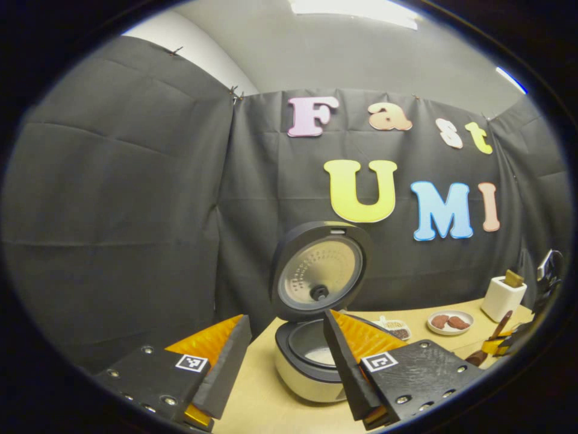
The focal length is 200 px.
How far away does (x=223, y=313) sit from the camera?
2.899 ft

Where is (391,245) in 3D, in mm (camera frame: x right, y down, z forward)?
(466, 146, 777)

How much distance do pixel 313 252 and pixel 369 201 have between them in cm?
56.6

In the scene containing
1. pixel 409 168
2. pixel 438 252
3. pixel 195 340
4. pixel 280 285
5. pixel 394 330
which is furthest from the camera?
pixel 409 168

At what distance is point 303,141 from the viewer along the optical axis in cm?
93.6

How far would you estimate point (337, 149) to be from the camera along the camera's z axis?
893mm

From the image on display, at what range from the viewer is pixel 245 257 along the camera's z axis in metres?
0.888

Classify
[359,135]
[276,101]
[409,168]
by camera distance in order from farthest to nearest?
[276,101] → [359,135] → [409,168]

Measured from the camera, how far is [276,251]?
14.64 inches

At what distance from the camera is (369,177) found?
2.739 feet

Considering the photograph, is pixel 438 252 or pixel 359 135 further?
pixel 359 135

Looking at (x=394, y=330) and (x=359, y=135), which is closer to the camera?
(x=394, y=330)

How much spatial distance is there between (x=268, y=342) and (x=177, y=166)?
847 millimetres

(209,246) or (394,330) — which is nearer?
(394,330)

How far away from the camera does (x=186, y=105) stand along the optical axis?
71.5 cm

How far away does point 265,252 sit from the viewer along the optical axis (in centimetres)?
87.6

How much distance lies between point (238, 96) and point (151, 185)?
1016 mm

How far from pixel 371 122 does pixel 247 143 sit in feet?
2.324

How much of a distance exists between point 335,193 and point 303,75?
252.9 centimetres

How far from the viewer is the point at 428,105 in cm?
80.3

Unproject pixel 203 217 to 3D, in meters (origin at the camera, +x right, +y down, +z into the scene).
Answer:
(-0.397, 0.001, 0.836)

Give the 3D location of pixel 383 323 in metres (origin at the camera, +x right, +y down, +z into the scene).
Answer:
(0.337, 0.427, 0.521)

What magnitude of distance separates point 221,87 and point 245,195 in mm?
892
